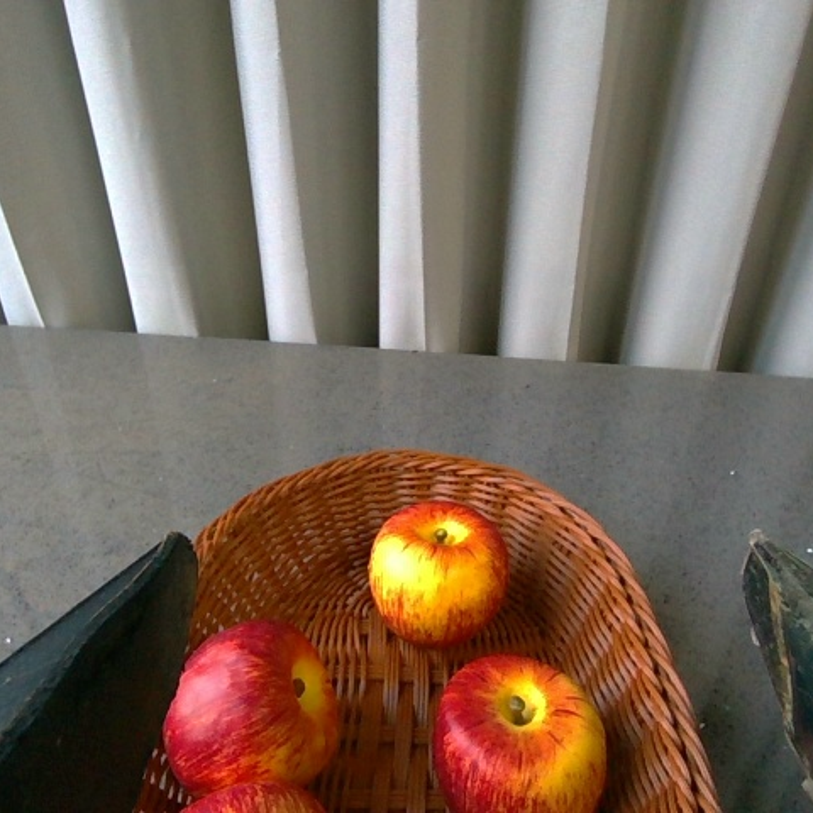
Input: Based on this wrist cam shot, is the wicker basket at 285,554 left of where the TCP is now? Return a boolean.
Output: True
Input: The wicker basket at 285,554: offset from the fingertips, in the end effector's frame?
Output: Left: 77 mm, then down: 201 mm, then forward: 228 mm
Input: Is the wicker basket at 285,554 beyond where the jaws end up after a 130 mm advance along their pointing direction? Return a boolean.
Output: True
